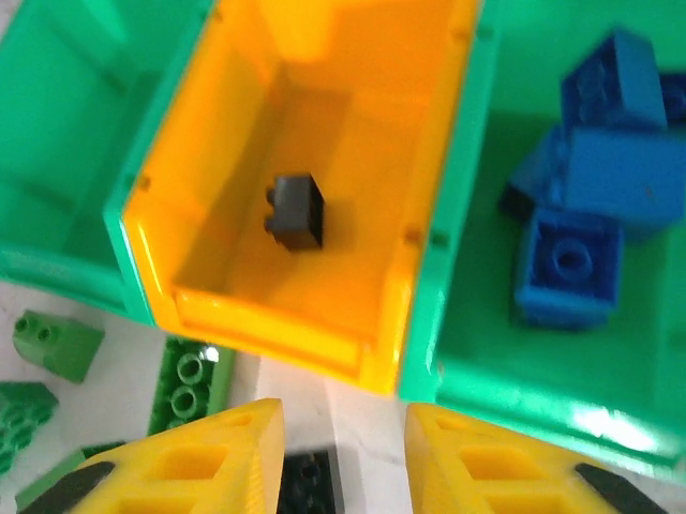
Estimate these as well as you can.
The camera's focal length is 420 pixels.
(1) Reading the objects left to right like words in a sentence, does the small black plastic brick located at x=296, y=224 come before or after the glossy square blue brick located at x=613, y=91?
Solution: before
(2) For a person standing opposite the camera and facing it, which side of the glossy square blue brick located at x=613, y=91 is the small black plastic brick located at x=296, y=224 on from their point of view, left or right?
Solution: right
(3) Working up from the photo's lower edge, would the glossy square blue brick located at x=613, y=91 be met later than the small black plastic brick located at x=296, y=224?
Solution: yes
